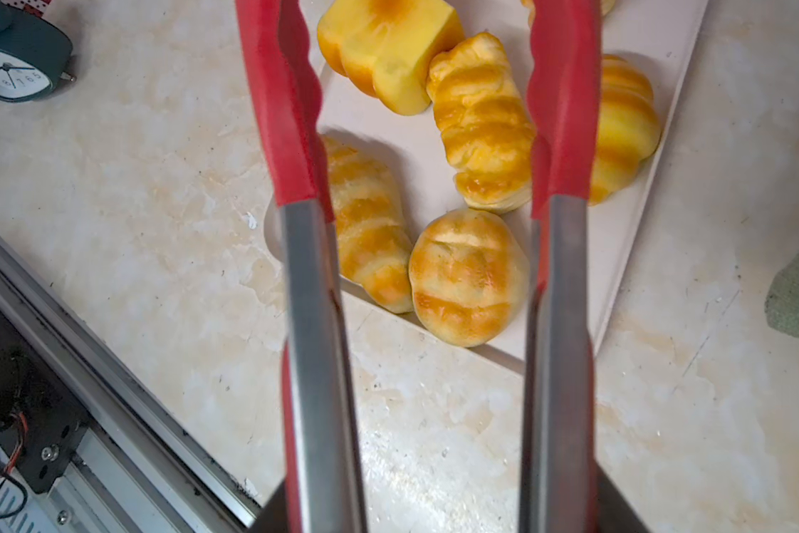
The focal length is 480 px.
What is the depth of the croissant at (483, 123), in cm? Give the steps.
Actual size ≈ 11.3 cm
Edges: (457, 45), (512, 208)
Size in the image = √((512 − 457)² + (208 − 45)²) = 172 px
Distance = focal length × actual size / size in the image = 480 × 11.3 / 172 = 31.5 cm
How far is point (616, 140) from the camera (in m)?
0.28
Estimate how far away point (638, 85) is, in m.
0.29
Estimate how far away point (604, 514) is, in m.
0.08
